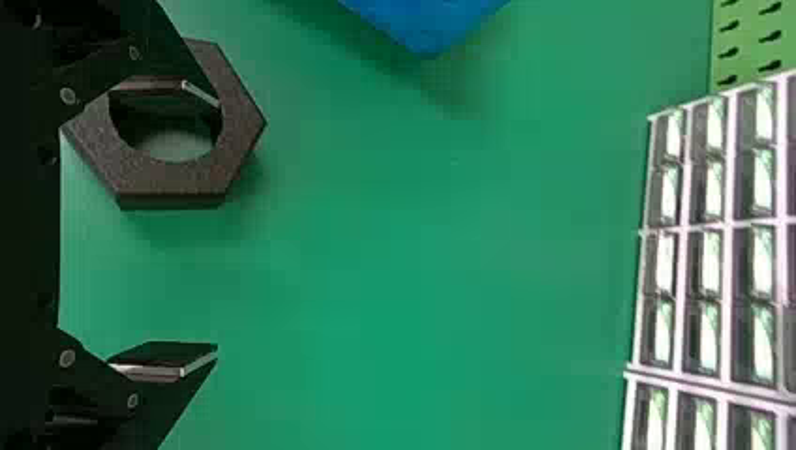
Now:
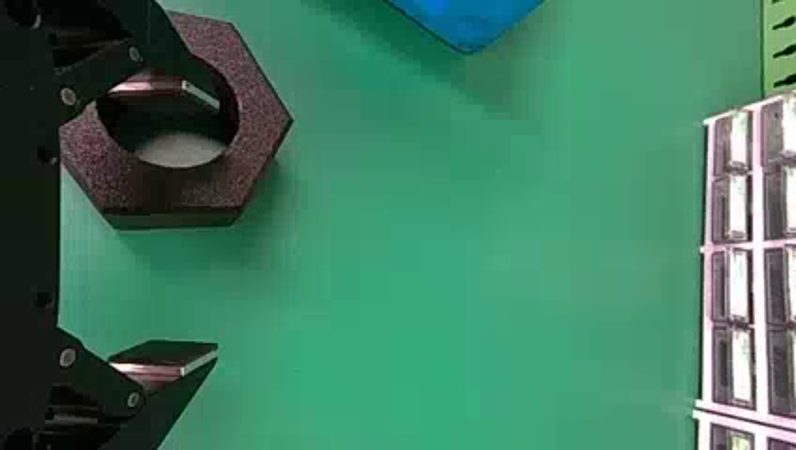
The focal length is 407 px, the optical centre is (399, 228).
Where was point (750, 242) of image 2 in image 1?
[677, 226]
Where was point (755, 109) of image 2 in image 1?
[689, 109]
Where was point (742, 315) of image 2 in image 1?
[666, 289]
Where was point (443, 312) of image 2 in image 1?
[399, 283]
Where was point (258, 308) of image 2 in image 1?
[240, 277]
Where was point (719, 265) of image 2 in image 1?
[653, 246]
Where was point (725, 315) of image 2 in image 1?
[653, 290]
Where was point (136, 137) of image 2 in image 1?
[137, 135]
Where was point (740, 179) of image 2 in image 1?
[673, 171]
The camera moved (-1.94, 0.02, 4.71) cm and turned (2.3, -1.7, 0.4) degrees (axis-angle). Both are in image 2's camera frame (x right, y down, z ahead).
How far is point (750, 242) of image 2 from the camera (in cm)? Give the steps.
Same point in image 1: (677, 226)
Lens distortion: small
Without the rotation = (677, 226) rotated by (-2.3, 1.7, -0.4) degrees = (695, 240)
Disparity in x = 695 - 750 = -55 px
Pixels from centre = 695 - 399 = 296 px
Depth = (focal length · move right - pixels from centre · move ahead) / disparity = (407 · (-1.94) - 296 · 4.71) / (-55) = (-789.58 - 1394.16) / (-55) = -2183.74 / (-55) = 39.7 cm
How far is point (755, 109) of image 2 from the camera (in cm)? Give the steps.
Same point in image 1: (689, 109)
Lens distortion: small
Without the rotation = (689, 109) rotated by (-2.3, 1.7, -0.4) degrees = (703, 122)
Disparity in x = 703 - 755 = -52 px
Pixels from centre = 703 - 399 = 304 px
Depth = (focal length · move right - pixels from centre · move ahead) / disparity = (407 · (-1.94) - 304 · 4.71) / (-52) = (-789.58 - 1431.84) / (-52) = -2221.42 / (-52) = 42.7 cm
